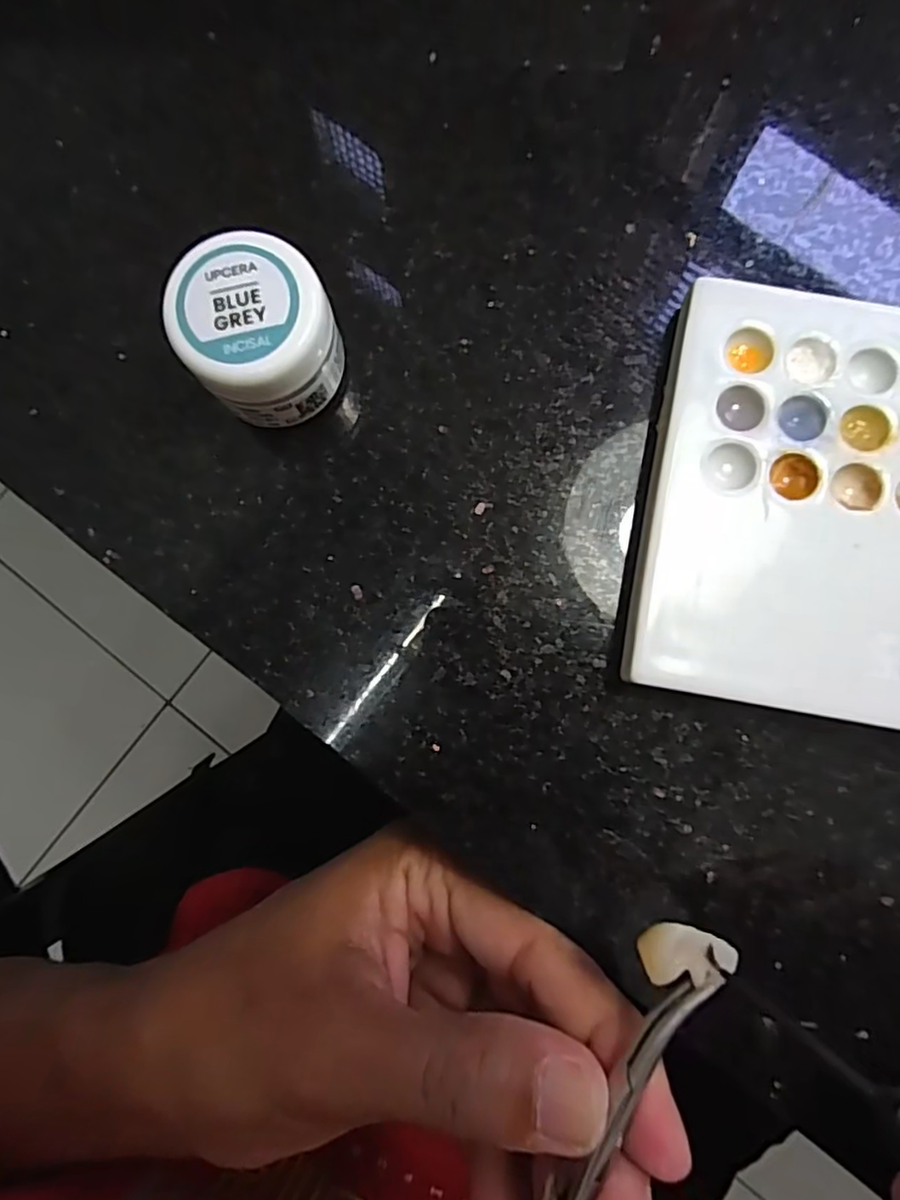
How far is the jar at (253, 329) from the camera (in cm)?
14.0
